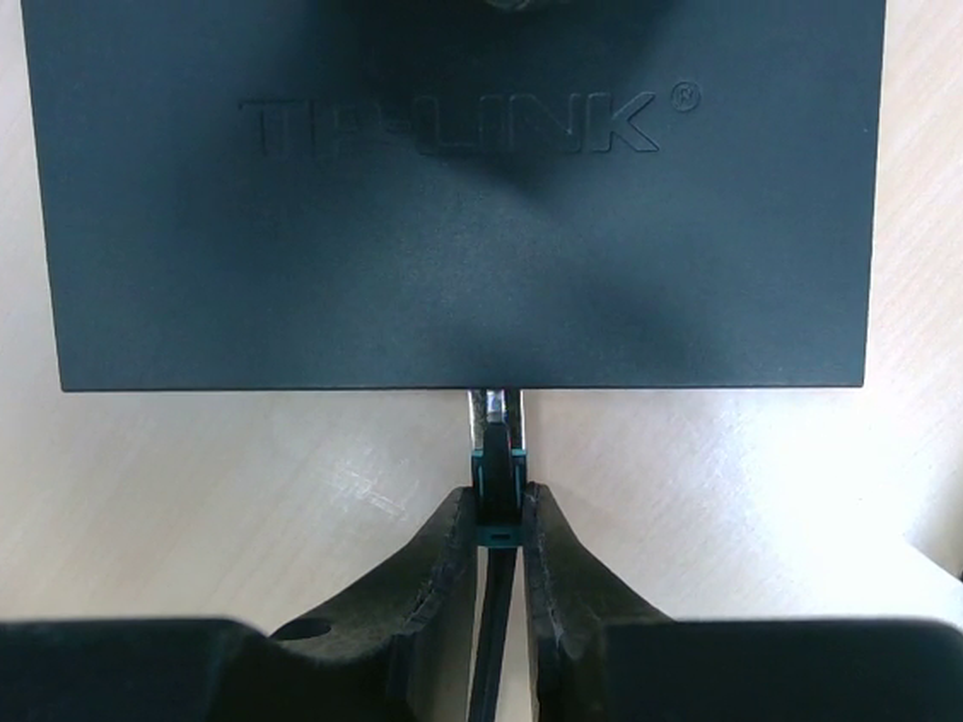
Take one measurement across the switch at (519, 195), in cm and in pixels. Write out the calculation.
True size ≈ 15.2 cm
Endpoints: (41, 195), (873, 195)
Size in pixels = 873 - 41 = 832 px
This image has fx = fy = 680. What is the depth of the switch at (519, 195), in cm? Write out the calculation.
Depth = focal length · true size / size in pixels = 680 · 15.2 / 832 = 12.4 cm
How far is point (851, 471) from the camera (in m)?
0.15
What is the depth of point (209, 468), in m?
0.16
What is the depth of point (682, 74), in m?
0.12
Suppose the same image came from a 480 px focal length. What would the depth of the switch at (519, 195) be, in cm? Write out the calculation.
Depth = focal length · true size / size in pixels = 480 · 15.2 / 832 = 8.8 cm
